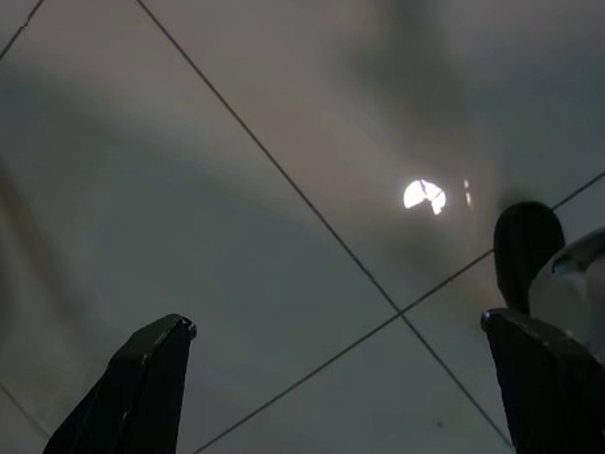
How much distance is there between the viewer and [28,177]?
822mm

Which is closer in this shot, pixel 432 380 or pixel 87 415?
pixel 87 415

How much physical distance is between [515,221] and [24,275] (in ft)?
2.39

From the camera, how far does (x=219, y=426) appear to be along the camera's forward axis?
2.677 ft

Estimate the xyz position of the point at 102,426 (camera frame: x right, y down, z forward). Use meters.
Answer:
(-0.027, 0.027, 0.071)

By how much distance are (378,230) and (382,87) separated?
0.567ft

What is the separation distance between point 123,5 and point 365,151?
360 mm

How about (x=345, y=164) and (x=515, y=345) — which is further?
(x=345, y=164)

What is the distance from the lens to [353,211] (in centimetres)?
69.0

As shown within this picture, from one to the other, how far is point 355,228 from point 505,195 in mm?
182

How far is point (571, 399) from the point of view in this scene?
0.259 ft

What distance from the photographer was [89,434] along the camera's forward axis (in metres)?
0.07

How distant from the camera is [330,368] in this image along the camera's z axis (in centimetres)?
74.6

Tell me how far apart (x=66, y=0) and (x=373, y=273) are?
0.54 meters

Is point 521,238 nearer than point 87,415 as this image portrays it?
No

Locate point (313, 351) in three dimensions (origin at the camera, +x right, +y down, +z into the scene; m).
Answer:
(0.015, 0.174, 0.744)

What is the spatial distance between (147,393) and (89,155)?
78.0 cm

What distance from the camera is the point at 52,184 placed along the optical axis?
0.82m

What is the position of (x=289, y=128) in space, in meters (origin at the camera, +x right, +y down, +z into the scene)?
(-0.017, -0.122, 0.685)

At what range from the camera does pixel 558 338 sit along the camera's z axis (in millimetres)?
91

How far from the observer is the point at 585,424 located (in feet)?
0.25
